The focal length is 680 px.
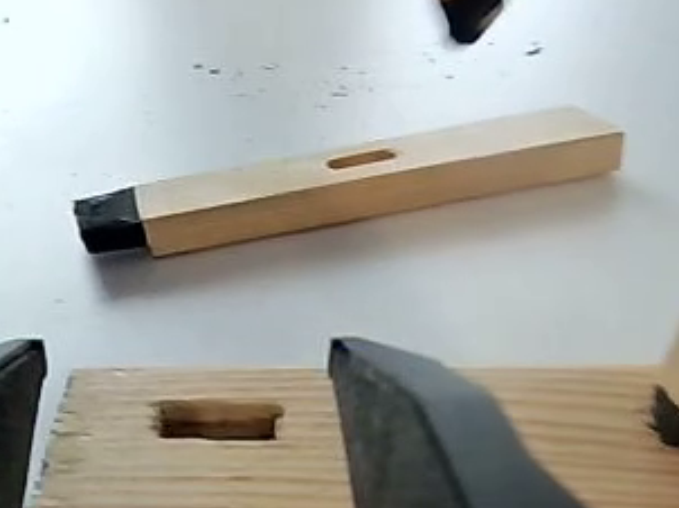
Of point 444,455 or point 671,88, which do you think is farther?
point 671,88

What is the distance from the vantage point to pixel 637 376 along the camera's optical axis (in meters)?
0.21

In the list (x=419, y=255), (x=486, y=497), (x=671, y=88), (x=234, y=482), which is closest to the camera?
(x=486, y=497)

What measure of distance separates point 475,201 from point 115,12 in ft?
1.08

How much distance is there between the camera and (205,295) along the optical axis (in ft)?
0.88

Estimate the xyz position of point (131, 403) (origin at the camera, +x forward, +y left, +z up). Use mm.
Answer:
(202, 64, -46)

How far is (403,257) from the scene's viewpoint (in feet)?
0.95

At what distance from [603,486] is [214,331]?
0.14 metres

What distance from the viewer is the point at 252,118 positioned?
37.7cm

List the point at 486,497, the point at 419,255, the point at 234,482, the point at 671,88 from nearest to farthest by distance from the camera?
1. the point at 486,497
2. the point at 234,482
3. the point at 419,255
4. the point at 671,88

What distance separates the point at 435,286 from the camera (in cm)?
27.4

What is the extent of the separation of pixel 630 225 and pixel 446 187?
2.85 inches

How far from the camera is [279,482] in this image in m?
0.18

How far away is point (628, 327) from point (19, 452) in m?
0.22

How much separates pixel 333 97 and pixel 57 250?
0.18 metres

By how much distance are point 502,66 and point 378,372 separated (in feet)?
1.17

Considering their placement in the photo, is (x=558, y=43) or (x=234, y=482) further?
(x=558, y=43)

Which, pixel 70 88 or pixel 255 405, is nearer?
pixel 255 405

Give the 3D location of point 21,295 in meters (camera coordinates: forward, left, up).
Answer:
(0.269, 0.133, -0.017)

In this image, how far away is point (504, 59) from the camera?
0.42 meters

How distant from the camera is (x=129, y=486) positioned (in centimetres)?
17.8

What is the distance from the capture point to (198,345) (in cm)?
24.8

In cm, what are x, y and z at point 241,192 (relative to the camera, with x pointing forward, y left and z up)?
(29.4, 4.2, 2.7)
